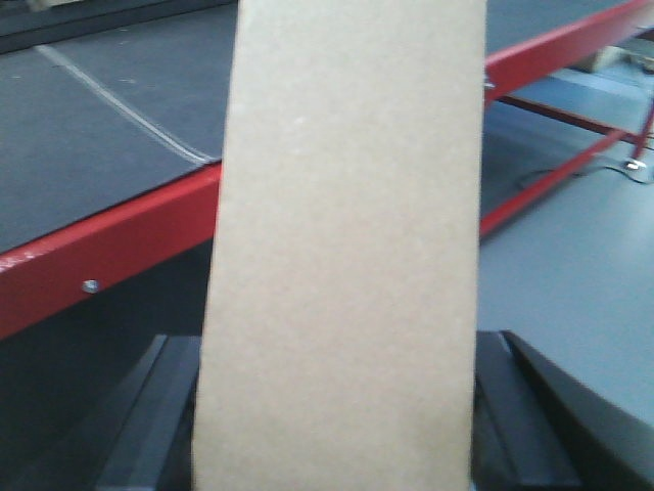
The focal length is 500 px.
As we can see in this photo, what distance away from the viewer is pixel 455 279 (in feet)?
0.30

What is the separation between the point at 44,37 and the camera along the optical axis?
50.52 inches

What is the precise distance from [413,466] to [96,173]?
792 millimetres

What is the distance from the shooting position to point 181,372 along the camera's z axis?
92mm

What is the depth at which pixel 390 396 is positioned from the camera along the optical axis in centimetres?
8.6

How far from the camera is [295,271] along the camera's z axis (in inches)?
3.53

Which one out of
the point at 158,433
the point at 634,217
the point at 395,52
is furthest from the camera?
the point at 634,217

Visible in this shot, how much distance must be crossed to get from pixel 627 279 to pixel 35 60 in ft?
5.84

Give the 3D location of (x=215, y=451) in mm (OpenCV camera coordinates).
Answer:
(-18, 37, 84)

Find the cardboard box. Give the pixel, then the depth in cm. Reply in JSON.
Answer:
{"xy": [347, 205], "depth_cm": 9.2}

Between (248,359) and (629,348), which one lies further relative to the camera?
(629,348)

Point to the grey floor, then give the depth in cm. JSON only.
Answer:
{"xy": [572, 267], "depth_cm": 166.8}

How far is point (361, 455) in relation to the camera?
0.08 m

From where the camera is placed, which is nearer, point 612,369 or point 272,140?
point 272,140

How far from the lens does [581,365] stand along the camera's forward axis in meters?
1.36

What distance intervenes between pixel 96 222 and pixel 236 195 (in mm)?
653

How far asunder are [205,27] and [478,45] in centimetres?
141.8

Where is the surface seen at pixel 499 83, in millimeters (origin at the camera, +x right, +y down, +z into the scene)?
(401, -336, 1175)

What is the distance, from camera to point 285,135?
9.4 centimetres
